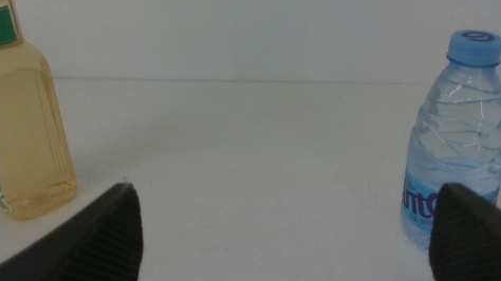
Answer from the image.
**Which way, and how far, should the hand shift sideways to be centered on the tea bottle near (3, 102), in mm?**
197 mm to the left, more or less.

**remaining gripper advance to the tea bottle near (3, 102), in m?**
0.225 m or so.

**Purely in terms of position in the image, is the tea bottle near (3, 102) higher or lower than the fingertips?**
The tea bottle near (3, 102) is higher in the image.

